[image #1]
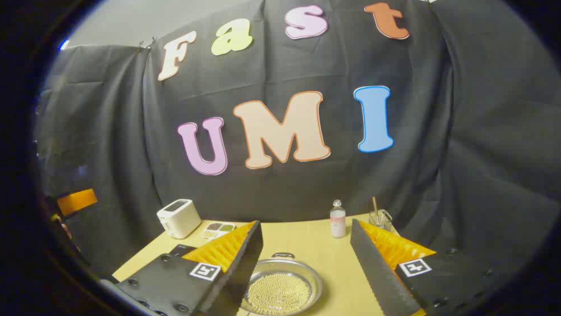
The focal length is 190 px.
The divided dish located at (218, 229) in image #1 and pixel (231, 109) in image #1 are 654 mm apart.
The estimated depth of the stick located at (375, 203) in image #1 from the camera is 629 mm.
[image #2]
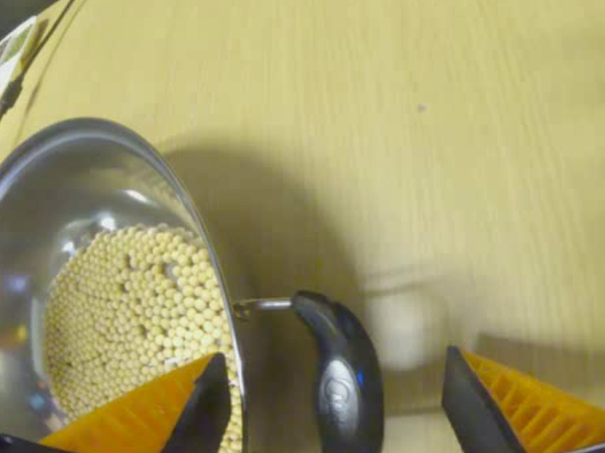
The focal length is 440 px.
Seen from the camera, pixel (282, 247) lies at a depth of 229 mm.
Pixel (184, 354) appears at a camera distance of 233 mm.
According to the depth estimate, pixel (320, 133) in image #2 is 235 mm from the camera.
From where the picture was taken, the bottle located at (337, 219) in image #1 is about 645 mm away.
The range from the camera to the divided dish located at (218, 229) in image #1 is 816 mm.
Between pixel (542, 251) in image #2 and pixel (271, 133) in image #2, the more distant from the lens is pixel (271, 133) in image #2.
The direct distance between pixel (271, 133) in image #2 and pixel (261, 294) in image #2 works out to 105 mm.
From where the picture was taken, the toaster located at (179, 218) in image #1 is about 752 mm away.
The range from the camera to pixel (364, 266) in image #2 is 208 mm.
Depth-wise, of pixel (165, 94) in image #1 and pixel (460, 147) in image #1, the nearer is pixel (460, 147) in image #1.
